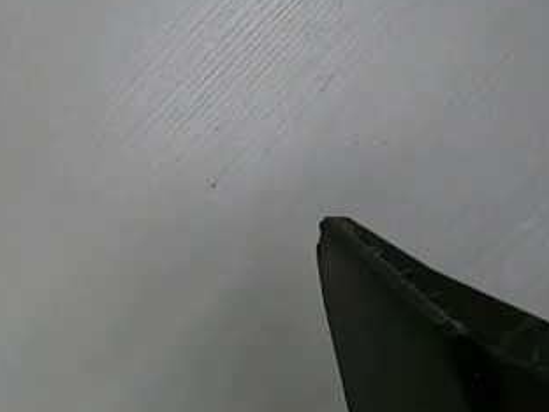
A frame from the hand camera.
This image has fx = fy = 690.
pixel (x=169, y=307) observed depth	0.315 m
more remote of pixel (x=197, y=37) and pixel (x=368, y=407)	Pixel (x=197, y=37)
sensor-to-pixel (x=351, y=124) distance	0.307 m
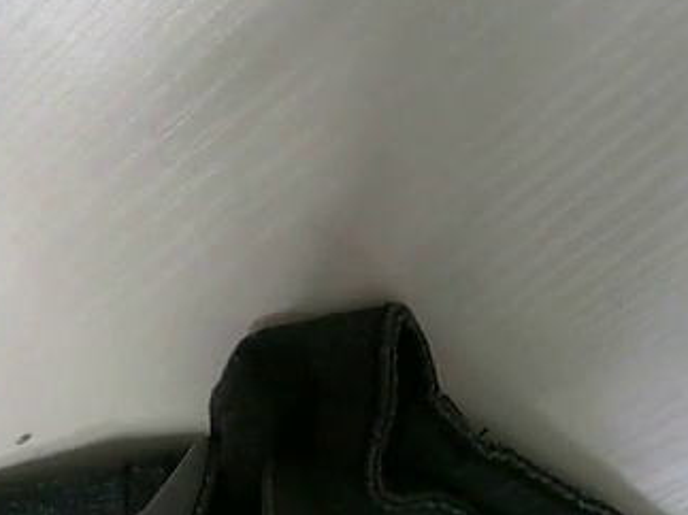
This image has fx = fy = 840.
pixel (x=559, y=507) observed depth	0.154 m
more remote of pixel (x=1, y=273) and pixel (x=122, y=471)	Pixel (x=122, y=471)
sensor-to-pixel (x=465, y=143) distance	0.122 m
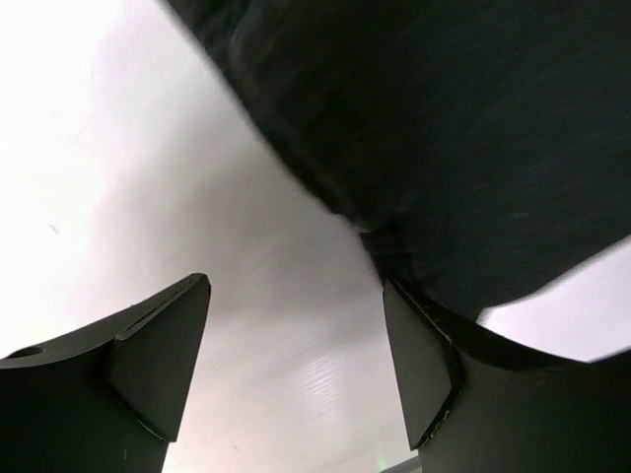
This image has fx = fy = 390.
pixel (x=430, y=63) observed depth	0.123 m
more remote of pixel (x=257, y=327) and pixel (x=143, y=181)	Pixel (x=257, y=327)
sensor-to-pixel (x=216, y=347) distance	0.199 m
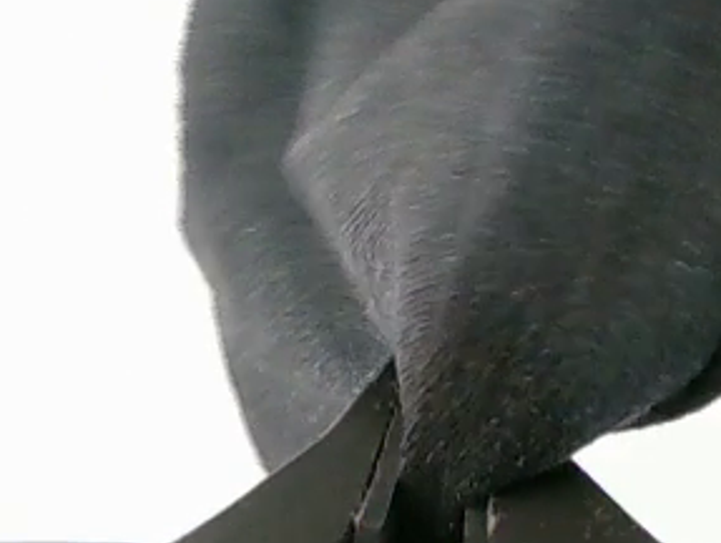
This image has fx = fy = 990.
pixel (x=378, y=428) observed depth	0.113 m
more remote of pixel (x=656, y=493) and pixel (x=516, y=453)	Pixel (x=656, y=493)
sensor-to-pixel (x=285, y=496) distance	0.094 m
